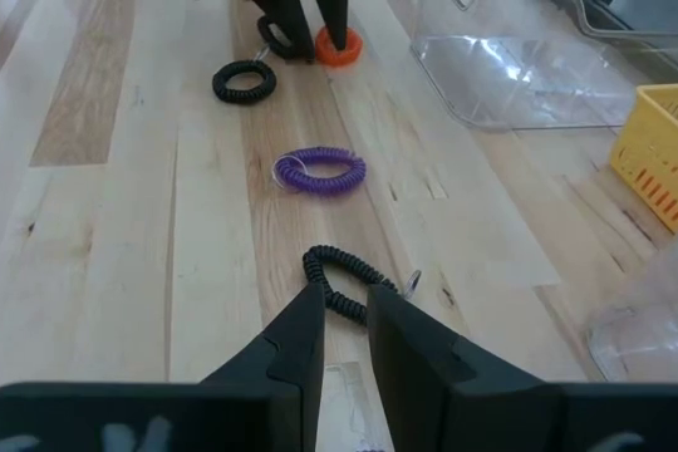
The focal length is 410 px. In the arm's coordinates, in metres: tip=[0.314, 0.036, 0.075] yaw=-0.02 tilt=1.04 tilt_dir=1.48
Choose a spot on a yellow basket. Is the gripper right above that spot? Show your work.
Yellow basket: pixel (658, 161)
Spot straight below the gripper: (310, 401)
Gap right in the picture ~ 0.224 m
Gap up in the picture ~ 0.146 m
Picture right, in the arm's axes = (cos(yaw), sin(yaw)) = (cos(-0.02), sin(-0.02)) = (1.000, -0.020)
Picture up, in the arm's axes = (-sin(yaw), cos(yaw)) = (0.020, 1.000)
Move = gap right * picture right + gap up * picture up = 0.224 * (1.000, -0.020) + 0.146 * (0.020, 1.000) = (0.227, 0.142) m
Goal = tip + move = (0.314, 0.036) + (0.227, 0.142) = (0.541, 0.178) m
Distance to move = sqrt(0.227**2 + 0.142**2) = 0.268 m
Lined up (within 0.02 m)? 0.268 >= 0.02, so no
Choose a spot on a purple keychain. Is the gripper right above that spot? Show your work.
Purple keychain: pixel (289, 170)
Spot straight below the gripper: (310, 401)
Gap right in the picture ~ -0.014 m
Gap up in the picture ~ 0.139 m
Picture right, in the arm's axes = (cos(yaw), sin(yaw)) = (cos(-0.02), sin(-0.02)) = (1.000, -0.020)
Picture up, in the arm's axes = (-sin(yaw), cos(yaw)) = (0.020, 1.000)
Move = gap right * picture right + gap up * picture up = -0.014 * (1.000, -0.020) + 0.139 * (0.020, 1.000) = (-0.011, 0.139) m
Goal = tip + move = (0.314, 0.036) + (-0.011, 0.139) = (0.303, 0.175) m
Distance to move = sqrt((-0.011)**2 + 0.139**2) = 0.139 m
Lined up (within 0.02 m)? 0.139 >= 0.02, so no
